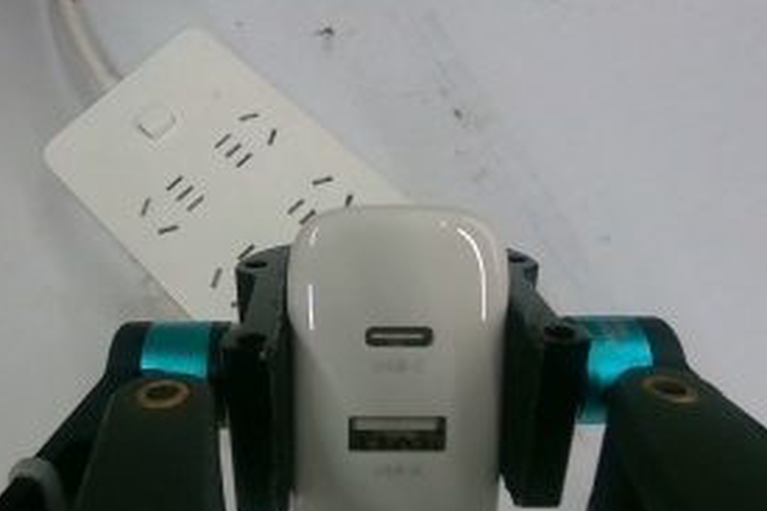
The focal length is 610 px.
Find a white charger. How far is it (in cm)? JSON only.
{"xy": [400, 266], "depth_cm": 9.3}
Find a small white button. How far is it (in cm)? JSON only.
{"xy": [157, 121], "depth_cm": 24.0}
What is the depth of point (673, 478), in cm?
6.1
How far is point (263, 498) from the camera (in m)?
0.090
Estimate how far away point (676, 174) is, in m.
0.247
